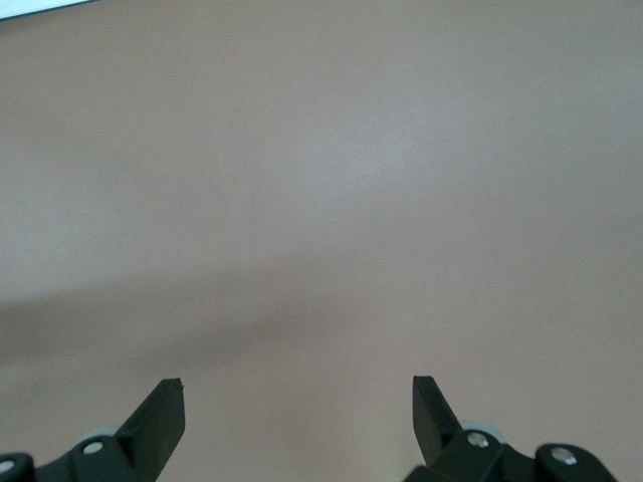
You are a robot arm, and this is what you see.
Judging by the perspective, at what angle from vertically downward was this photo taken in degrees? Roughly 6°.
